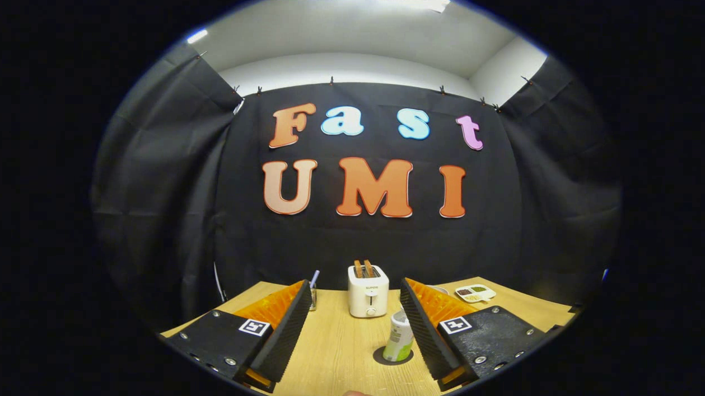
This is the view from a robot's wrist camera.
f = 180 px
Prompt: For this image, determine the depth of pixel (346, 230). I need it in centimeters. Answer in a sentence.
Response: It's about 75.7 cm away.

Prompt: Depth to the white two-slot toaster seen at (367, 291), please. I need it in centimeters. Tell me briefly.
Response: Roughly 44.9 cm from the viewpoint.

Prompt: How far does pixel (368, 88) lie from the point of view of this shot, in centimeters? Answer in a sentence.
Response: It's about 98.2 cm away.

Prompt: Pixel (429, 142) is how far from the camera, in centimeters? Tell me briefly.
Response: Around 85.5 cm.

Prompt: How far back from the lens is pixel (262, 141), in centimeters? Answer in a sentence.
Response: It's 87.5 cm away.

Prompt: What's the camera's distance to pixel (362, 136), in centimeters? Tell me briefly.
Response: Looks like 85.4 cm.

